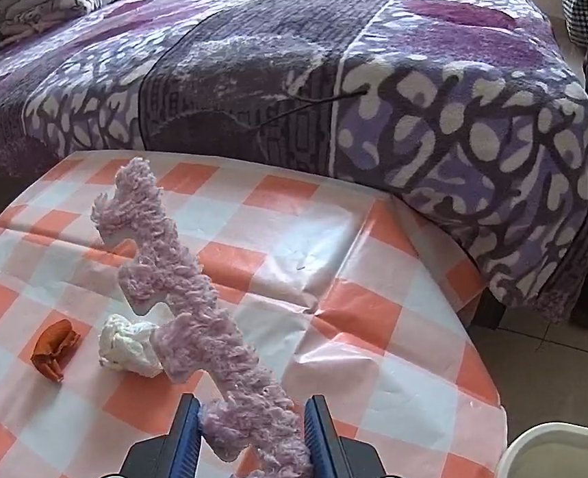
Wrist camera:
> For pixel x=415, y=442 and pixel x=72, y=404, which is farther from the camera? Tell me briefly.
Pixel x=72, y=404 lies farther out.
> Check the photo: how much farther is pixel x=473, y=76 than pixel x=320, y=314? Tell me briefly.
83 mm behind.
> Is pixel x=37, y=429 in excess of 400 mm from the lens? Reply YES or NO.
NO
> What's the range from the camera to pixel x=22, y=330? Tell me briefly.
317 mm or so.
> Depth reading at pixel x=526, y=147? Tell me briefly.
About 350 mm.
